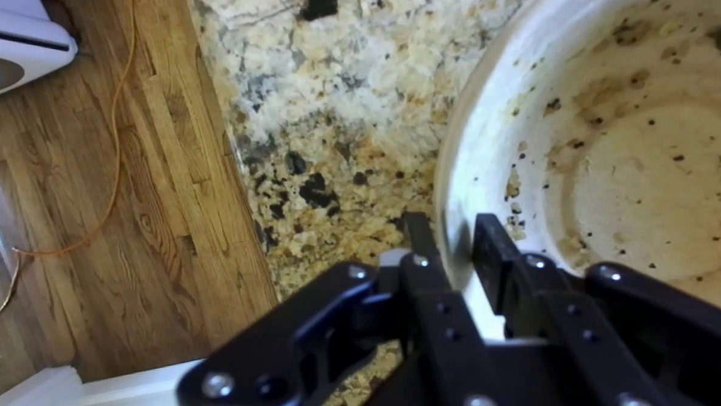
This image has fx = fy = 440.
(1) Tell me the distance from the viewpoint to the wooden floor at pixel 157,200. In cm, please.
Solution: 133.0 cm
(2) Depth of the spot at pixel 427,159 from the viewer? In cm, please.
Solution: 22.8 cm
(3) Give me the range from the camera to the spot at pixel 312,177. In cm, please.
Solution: 24.3 cm
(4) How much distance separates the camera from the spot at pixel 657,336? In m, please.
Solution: 0.104 m
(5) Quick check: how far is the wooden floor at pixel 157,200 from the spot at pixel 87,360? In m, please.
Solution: 0.644 m
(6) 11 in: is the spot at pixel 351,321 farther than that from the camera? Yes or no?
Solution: No
